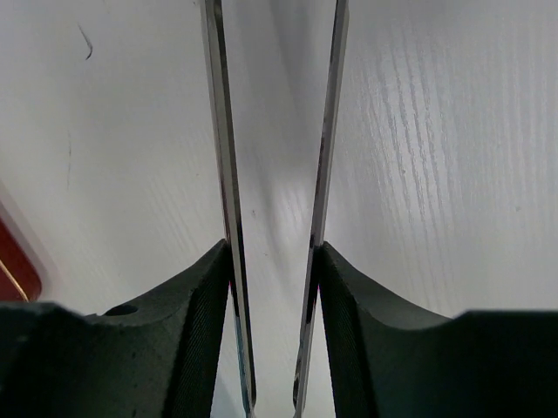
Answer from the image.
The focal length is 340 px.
> Quick one: depth of the point at <221, 273>?
11.8 cm.
> Are the camera and the point at <486, 120> more than 20 cm apart? Write 1 for yes and 0 for no.
0
> Could you work out the distance between the point at <320, 238> and the point at <221, 273>?
9.3 cm.
> At what distance from the camera does the point at <78, 81> appear?
17.5 cm.
> What's the z-distance of the point at <348, 218> from the camera?
19.3 cm.
> Please tell me the depth of the point at <60, 266> as seen from the camera.
23.0 cm.
